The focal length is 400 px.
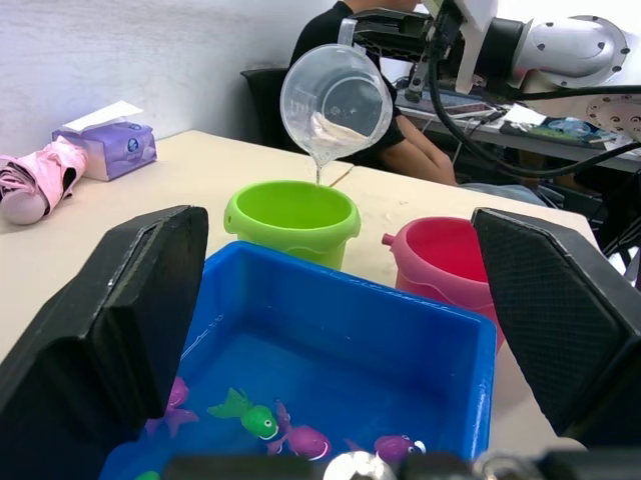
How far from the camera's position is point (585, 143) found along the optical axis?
1005 millimetres

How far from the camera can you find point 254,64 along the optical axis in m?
1.005

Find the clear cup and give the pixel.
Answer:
(335, 104)

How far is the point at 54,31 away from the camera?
58.6 cm

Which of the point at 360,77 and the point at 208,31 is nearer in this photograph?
the point at 360,77

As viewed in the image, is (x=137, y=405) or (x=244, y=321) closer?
(x=137, y=405)

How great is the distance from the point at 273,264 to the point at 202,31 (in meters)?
0.752

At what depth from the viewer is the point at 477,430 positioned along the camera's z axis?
0.175 meters

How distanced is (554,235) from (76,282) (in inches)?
3.23

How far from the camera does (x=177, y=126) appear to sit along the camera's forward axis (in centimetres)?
82.6

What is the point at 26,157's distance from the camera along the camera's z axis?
0.469m

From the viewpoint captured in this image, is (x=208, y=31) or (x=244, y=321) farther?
(x=208, y=31)

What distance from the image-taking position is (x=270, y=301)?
29.8 centimetres

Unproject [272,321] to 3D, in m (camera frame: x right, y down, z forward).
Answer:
(-0.036, 0.063, 0.306)

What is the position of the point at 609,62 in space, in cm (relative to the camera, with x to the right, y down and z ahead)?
(20.0, -12.2, 26.7)

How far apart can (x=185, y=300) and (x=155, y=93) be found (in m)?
0.802

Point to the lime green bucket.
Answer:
(292, 218)

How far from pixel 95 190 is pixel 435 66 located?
0.492m

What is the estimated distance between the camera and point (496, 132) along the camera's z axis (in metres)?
1.080
